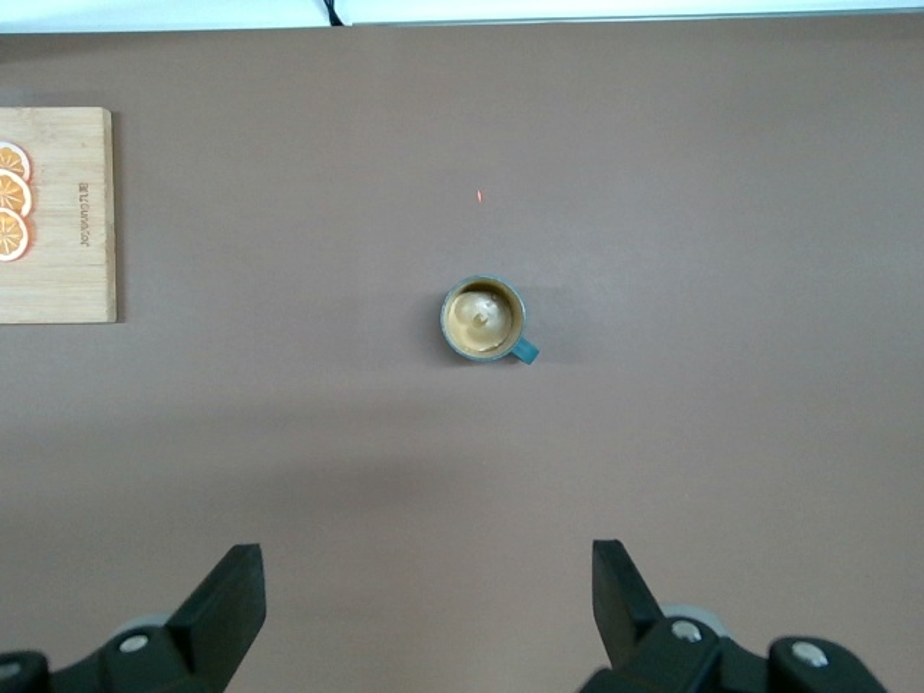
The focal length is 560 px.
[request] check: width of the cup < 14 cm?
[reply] Yes.
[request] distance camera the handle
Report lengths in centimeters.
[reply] 61.2 cm.
